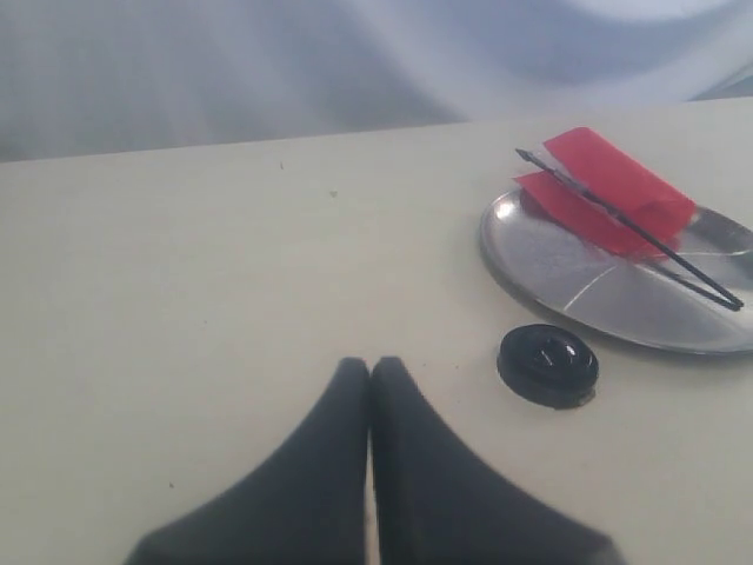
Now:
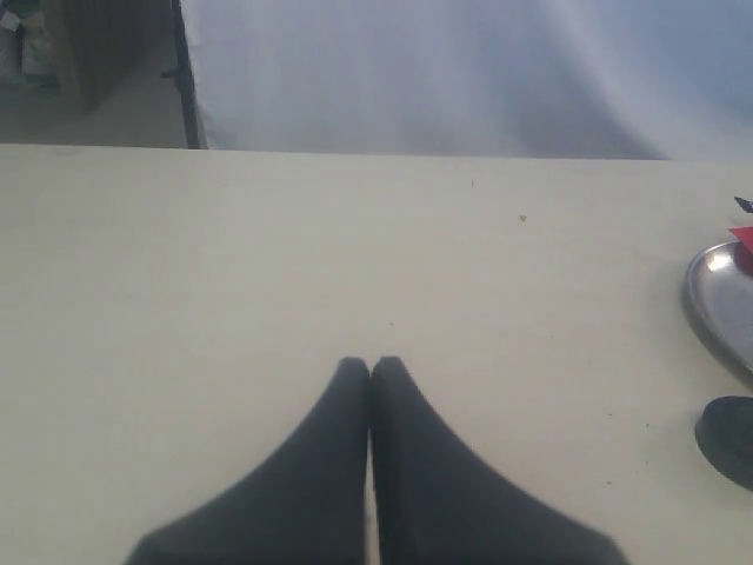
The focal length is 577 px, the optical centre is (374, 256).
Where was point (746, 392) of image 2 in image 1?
[537, 320]
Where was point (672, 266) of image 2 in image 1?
[469, 219]
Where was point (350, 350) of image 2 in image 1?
[163, 357]
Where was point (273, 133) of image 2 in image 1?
[63, 137]
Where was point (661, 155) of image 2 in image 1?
[461, 119]
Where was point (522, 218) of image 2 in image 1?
[333, 194]
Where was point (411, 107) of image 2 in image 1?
[216, 95]
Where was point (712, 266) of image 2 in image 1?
[500, 214]
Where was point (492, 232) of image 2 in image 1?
[304, 211]
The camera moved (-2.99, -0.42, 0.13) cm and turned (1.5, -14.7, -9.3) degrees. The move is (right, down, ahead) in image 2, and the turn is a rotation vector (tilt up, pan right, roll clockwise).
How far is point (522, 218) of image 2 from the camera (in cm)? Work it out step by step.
In image 1: (333, 194)
Lens distortion: small
Corrected for the turn = (333, 194) rotated by (-1.5, 14.7, 9.3) degrees = (491, 215)
Disparity in x = 491 - 522 = -31 px
Pixels from centre = 491 - 374 = 117 px
Depth = (focal length * move right - pixels from centre * move ahead) / disparity = (577 * (-2.99) - 117 * 0.13) / (-31) = (-1725.23 - 15.21) / (-31) = -1740.44 / (-31) = 56.1 cm
